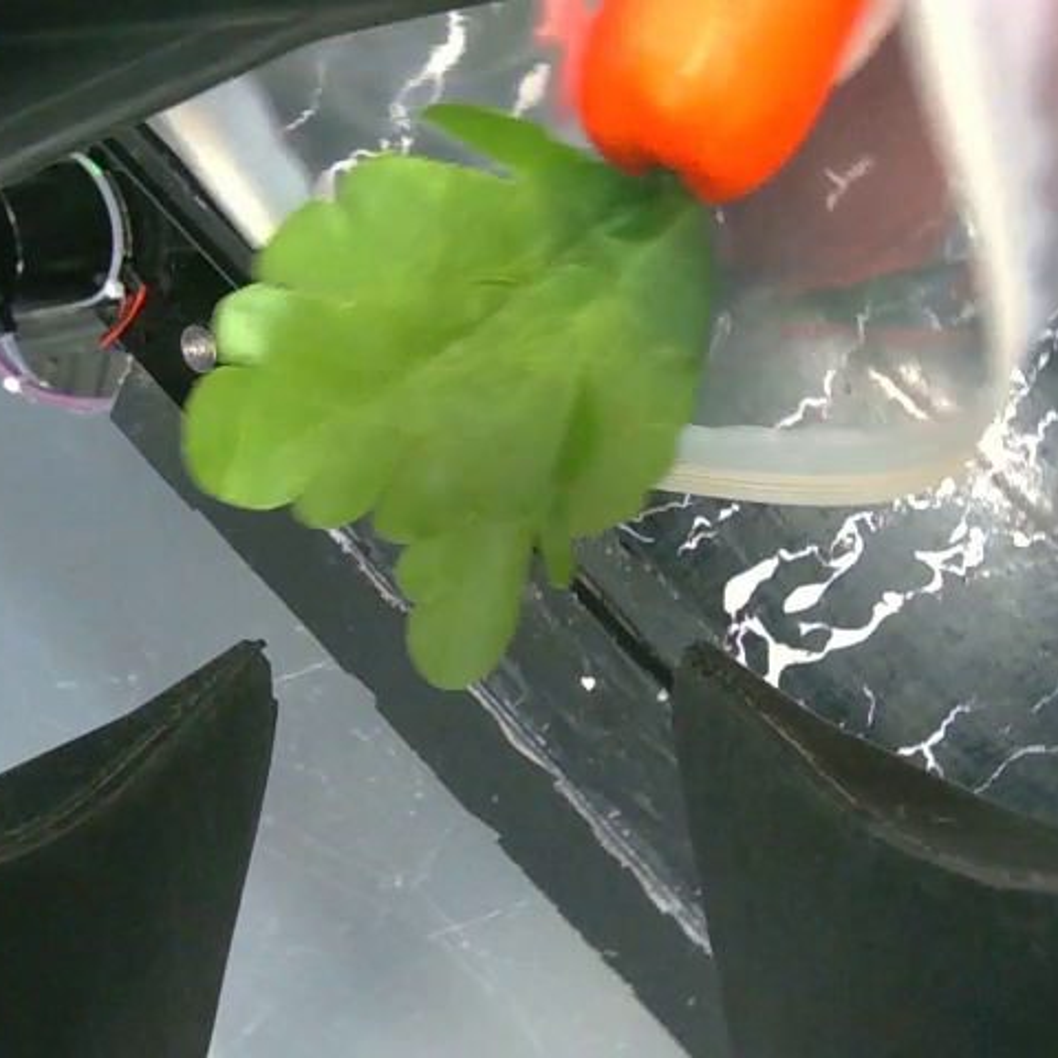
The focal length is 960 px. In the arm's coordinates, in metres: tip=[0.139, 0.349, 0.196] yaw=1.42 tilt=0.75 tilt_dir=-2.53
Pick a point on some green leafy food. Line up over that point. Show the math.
Green leafy food: at (444, 395)
Spot straight below the gripper: (524, 620)
Error right in the image ~ -0.012 m
Error up in the image ~ 0.039 m
Image right, in the arm's axes = (cos(yaw), sin(yaw)) = (cos(1.42), sin(1.42)) = (0.150, 0.989)
Image up, in the arm's axes = (-sin(yaw), cos(yaw)) = (-0.989, 0.150)
Move = error right * image right + error up * image up = -0.012 * (0.150, 0.989) + 0.039 * (-0.989, 0.150) = (-0.040, -0.006) m
Goal = tip + move = (0.139, 0.349) + (-0.040, -0.006) = (0.099, 0.343) m
Length of the move = sqrt((-0.040)**2 + (-0.006)**2) = 0.040 m
Lined up already (within 0.02 m)? 0.040 >= 0.02, so no
